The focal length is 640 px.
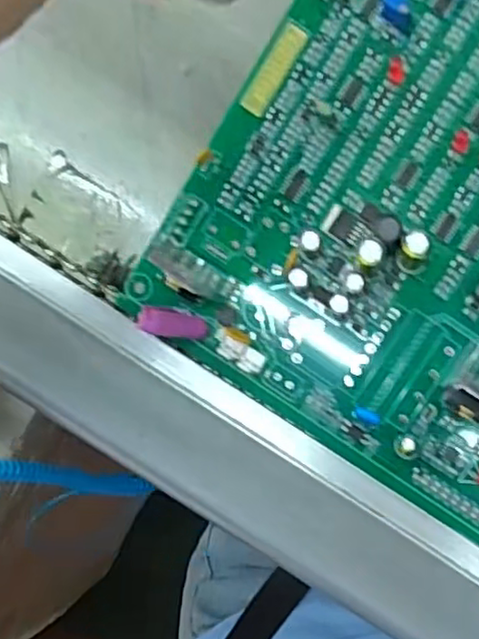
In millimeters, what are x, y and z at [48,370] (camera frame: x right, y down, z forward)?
(-69, 21, 254)

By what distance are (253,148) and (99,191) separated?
147mm

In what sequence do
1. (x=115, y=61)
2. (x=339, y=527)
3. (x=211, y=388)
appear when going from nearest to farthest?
1. (x=339, y=527)
2. (x=211, y=388)
3. (x=115, y=61)

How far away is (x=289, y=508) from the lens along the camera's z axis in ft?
0.754

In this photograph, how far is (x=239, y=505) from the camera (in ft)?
0.769

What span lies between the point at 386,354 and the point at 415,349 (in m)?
0.011

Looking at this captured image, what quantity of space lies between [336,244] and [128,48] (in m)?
0.196

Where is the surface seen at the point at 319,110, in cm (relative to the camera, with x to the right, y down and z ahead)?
(3.1, -7.2, 25.7)

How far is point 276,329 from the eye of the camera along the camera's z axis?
0.822 feet

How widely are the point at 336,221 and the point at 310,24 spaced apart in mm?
68

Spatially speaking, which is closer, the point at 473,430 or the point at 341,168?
the point at 473,430

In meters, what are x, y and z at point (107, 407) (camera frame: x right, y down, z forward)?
(-0.048, 0.034, 0.249)

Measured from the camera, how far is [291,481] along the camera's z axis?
232 mm

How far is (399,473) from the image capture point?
0.234m

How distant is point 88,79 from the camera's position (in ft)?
1.289

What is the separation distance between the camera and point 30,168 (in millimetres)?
394

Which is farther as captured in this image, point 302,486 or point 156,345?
point 156,345

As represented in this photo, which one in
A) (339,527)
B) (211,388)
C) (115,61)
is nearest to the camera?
(339,527)

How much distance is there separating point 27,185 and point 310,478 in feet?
0.798

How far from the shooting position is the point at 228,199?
261 millimetres

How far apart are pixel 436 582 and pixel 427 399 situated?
2.73 inches

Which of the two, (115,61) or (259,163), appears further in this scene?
(115,61)

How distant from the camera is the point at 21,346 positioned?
10.10 inches
